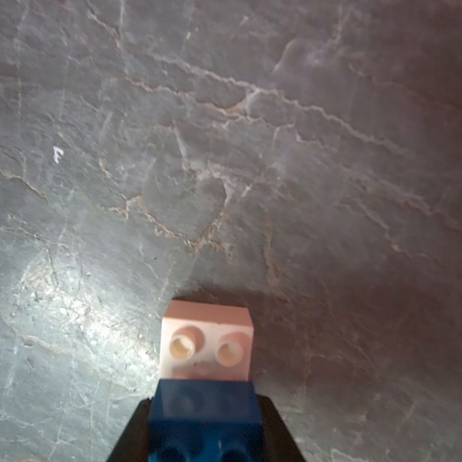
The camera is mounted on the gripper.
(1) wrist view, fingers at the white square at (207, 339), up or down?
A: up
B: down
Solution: A
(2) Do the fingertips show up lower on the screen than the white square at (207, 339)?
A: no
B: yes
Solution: B
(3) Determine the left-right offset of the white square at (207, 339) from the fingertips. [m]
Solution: right: 0.003 m
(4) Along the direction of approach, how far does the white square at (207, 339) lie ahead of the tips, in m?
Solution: 0.013 m
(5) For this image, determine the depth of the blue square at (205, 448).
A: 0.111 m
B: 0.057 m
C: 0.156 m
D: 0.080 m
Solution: D
